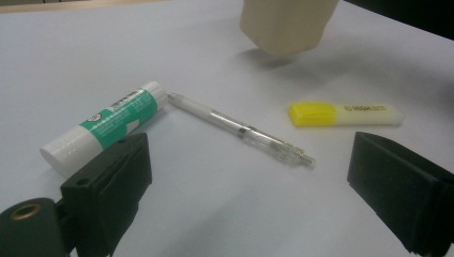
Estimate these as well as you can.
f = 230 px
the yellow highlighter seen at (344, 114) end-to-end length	118 mm
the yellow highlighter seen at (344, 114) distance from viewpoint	221 mm
